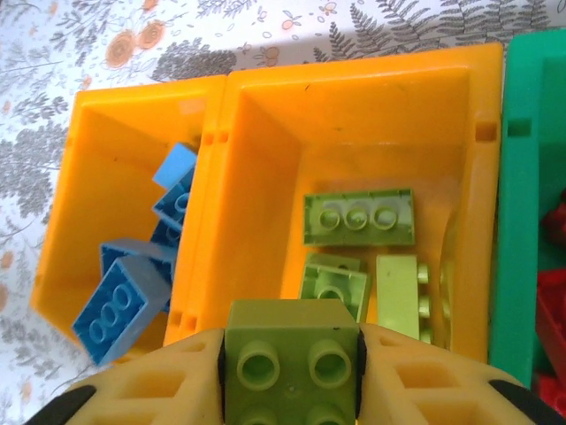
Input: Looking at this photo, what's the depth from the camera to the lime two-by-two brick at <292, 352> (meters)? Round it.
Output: 0.08 m
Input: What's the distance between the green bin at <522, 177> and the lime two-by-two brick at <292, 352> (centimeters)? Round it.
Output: 9 cm
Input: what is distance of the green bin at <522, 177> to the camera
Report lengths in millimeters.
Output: 111 mm
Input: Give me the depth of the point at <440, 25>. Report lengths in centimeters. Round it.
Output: 21 cm
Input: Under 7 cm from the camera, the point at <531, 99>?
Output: no
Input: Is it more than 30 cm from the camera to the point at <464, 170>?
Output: no
